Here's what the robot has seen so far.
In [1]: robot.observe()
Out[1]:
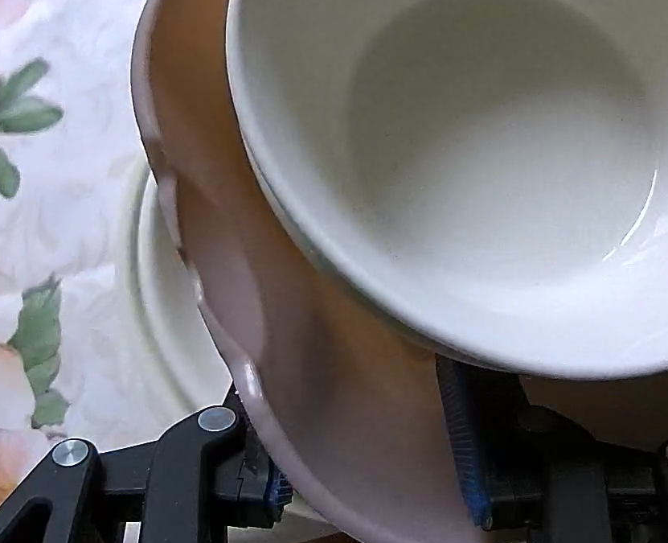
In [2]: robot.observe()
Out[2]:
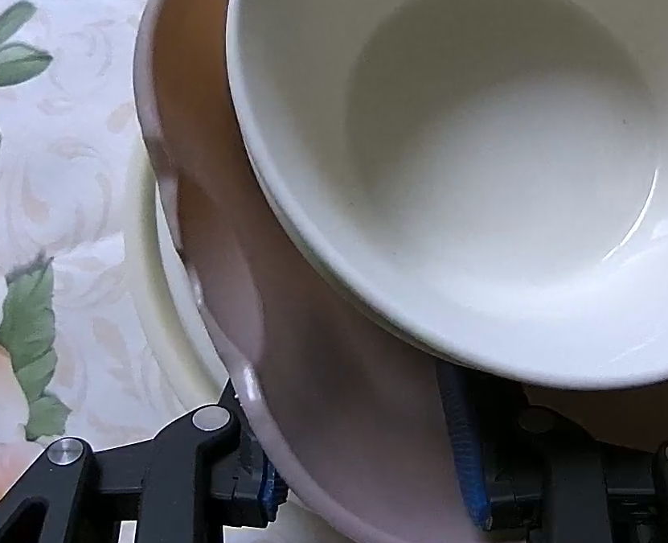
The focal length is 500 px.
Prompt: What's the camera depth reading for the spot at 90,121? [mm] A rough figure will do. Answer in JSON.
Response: {"answer_mm": 180}

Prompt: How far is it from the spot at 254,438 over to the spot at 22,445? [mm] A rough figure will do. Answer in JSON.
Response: {"answer_mm": 154}

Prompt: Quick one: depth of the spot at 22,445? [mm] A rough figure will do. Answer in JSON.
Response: {"answer_mm": 170}

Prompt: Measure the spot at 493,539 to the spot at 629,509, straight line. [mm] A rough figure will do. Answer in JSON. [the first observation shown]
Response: {"answer_mm": 24}

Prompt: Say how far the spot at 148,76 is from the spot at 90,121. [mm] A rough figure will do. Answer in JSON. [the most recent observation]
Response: {"answer_mm": 120}

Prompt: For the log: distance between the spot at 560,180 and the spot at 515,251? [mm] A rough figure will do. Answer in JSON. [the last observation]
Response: {"answer_mm": 22}

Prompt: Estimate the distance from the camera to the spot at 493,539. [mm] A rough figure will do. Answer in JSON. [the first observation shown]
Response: {"answer_mm": 72}

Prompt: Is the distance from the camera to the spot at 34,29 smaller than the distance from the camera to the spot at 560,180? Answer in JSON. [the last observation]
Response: {"answer": false}

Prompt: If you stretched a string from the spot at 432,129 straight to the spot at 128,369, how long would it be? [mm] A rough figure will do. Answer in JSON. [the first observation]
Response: {"answer_mm": 174}

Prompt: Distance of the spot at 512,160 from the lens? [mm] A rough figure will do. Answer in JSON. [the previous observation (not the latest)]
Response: {"answer_mm": 116}

